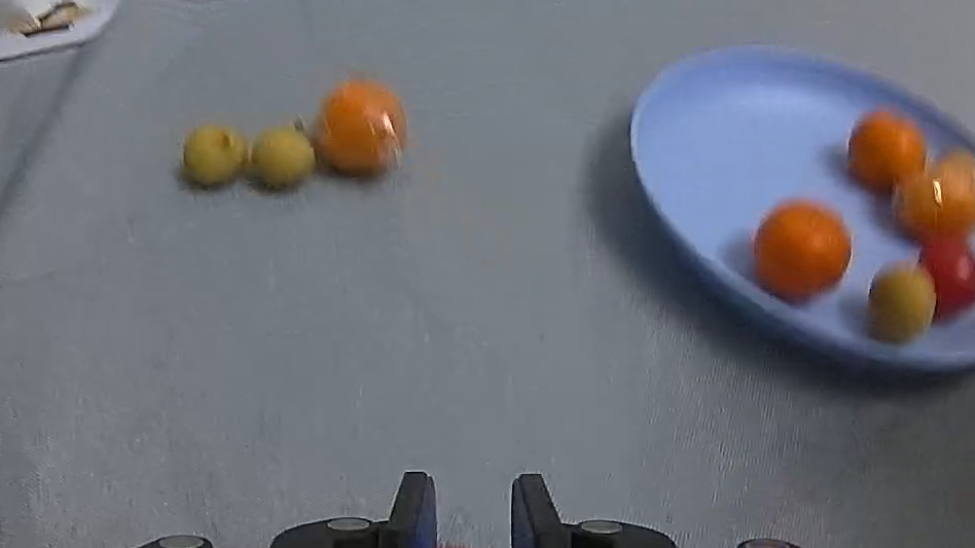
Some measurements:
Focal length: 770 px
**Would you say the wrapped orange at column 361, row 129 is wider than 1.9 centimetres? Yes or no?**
yes

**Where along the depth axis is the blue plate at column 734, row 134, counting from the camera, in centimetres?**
Around 34.4 centimetres.

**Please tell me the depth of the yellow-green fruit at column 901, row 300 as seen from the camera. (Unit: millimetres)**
Roughly 257 millimetres from the viewpoint.

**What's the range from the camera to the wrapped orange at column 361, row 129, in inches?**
I'd estimate 12.1 inches.

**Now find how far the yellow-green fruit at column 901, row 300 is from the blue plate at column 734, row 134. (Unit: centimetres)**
Close to 12.4 centimetres.

